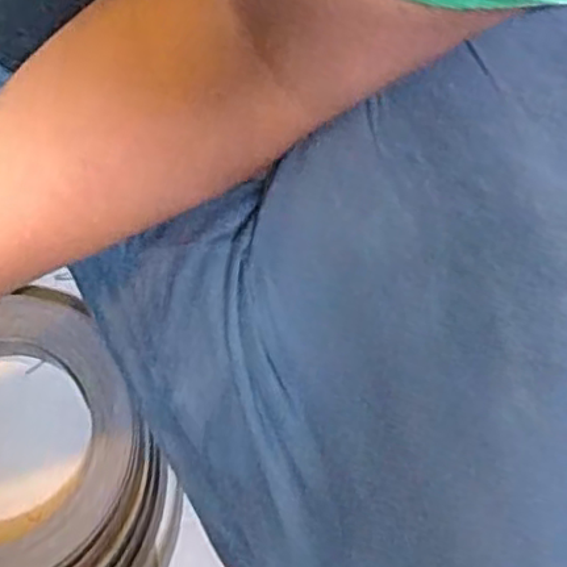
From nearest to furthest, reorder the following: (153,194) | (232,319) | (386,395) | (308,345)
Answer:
(386,395) → (308,345) → (232,319) → (153,194)

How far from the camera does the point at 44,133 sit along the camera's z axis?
0.288m

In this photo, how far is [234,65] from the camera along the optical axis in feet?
0.838

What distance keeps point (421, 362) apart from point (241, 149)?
0.112 metres

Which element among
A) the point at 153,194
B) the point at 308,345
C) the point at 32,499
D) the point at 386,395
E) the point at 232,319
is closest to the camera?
the point at 386,395

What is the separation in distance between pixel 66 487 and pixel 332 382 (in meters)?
0.340

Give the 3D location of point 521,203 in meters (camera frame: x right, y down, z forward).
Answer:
(0.066, -0.023, 0.213)

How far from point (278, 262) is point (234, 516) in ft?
0.270

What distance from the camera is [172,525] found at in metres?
0.490

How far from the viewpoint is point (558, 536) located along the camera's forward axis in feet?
0.623

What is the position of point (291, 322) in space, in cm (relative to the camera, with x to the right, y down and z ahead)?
(0.2, 1.1, 23.4)

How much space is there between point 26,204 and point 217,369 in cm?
10.6

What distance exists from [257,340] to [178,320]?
0.049 metres

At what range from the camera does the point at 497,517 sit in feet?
0.621

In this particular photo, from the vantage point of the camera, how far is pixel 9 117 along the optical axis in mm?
304

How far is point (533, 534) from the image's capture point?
18.9 centimetres

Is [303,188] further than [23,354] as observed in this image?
No

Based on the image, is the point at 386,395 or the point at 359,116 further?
the point at 359,116

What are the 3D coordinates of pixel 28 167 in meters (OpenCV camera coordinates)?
(-0.099, -0.045, 0.291)

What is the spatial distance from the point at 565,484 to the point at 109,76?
0.660ft

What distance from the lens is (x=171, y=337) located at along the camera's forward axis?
283mm

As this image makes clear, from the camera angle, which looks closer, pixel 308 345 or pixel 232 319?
pixel 308 345

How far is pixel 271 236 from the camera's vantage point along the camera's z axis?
0.260 metres
